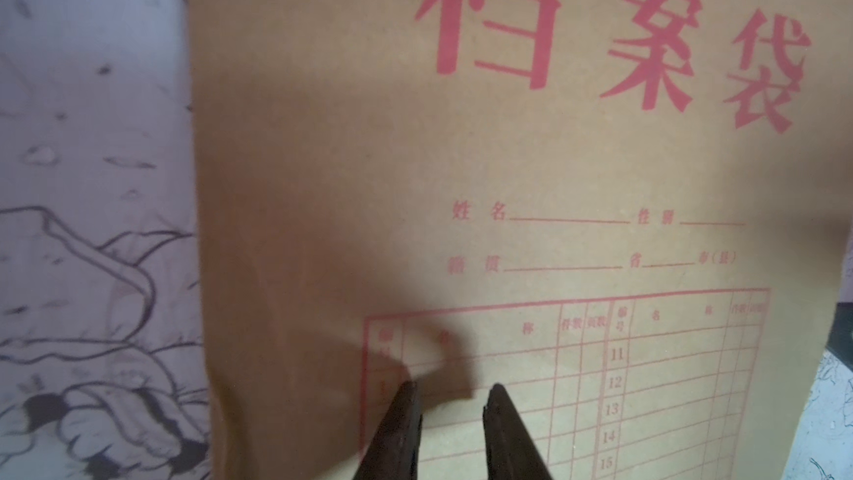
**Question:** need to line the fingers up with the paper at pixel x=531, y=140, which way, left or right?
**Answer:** right

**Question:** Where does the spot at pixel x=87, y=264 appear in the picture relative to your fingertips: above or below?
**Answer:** above

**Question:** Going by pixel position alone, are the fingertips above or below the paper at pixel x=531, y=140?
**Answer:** below

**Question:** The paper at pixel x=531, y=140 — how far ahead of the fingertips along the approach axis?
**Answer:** approx. 1.1 inches

